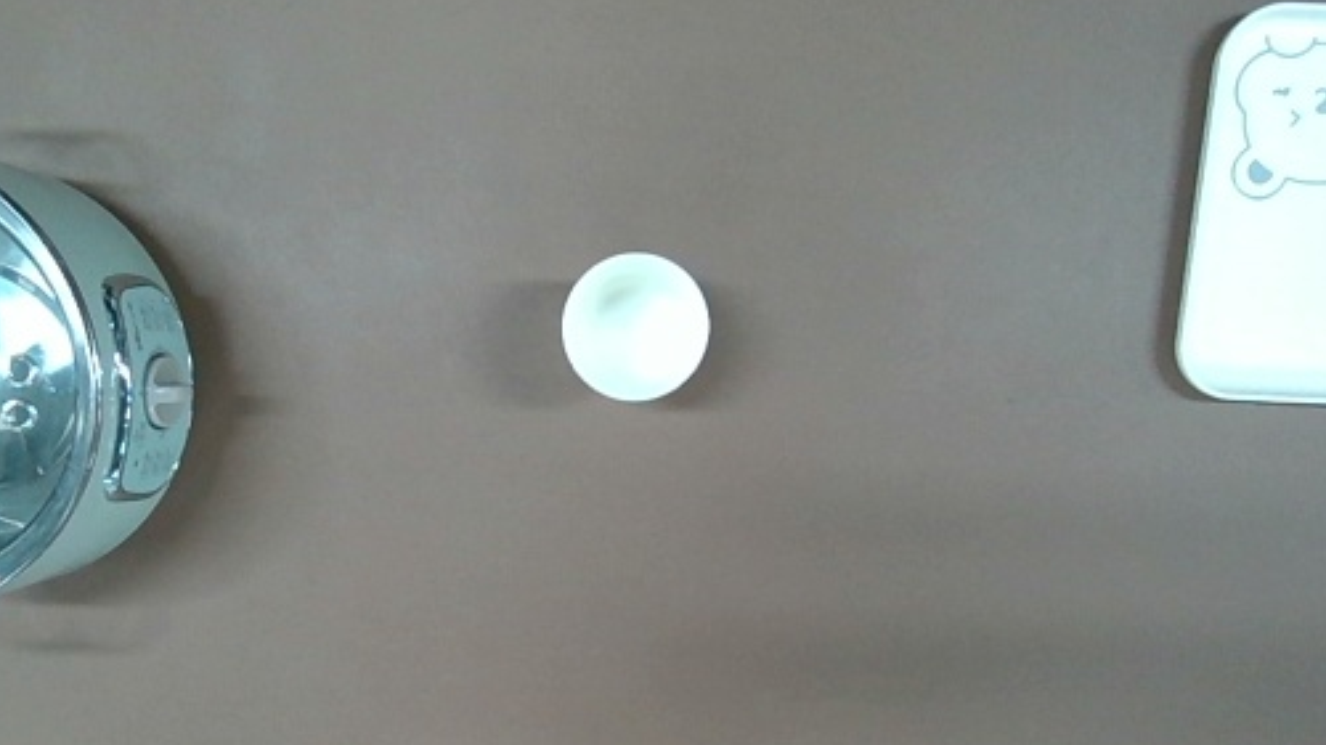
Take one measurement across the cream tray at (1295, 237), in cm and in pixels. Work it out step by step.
True size ≈ 22.3 cm
Edges: (1280, 3), (1280, 401)
Size in the image = 401 - 3 = 398 px
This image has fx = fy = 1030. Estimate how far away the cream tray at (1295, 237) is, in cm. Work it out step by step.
Depth = focal length * true size / size in the image = 1030 * 22.3 / 398 = 57.7 cm
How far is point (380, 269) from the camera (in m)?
0.624
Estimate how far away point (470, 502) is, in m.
0.643
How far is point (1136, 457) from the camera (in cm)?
61.8
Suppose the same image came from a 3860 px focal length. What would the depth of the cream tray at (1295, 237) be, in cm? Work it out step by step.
Depth = focal length * true size / size in the image = 3860 * 22.3 / 398 = 216.3 cm
